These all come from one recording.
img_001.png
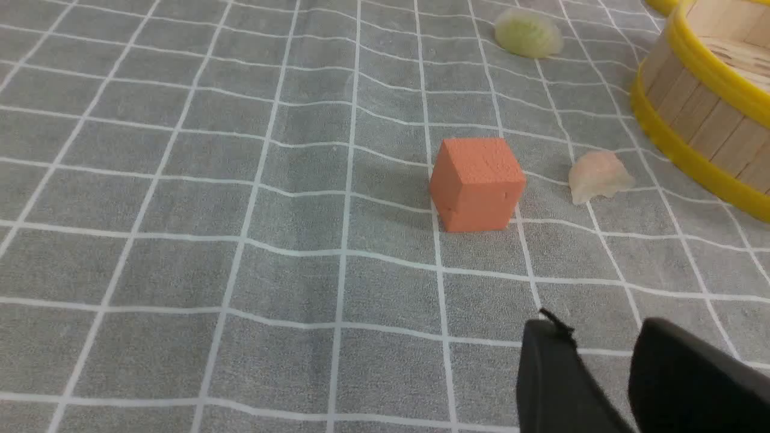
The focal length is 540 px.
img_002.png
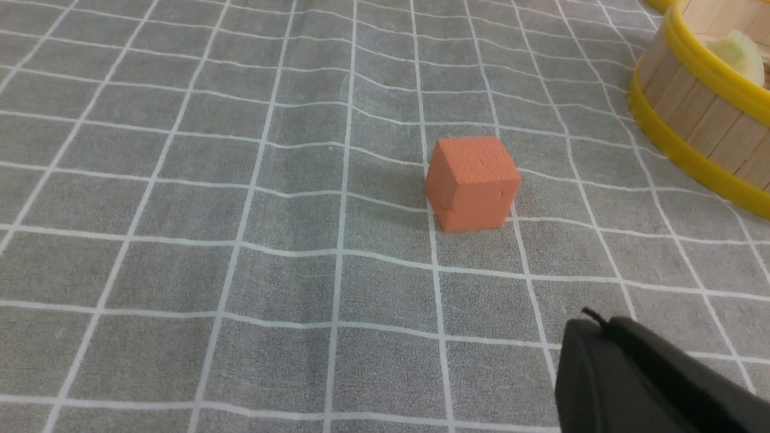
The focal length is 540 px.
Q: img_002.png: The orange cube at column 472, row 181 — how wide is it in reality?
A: Approx. 53 millimeters.
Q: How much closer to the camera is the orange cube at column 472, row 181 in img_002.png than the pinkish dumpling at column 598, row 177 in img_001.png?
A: 61 millimeters.
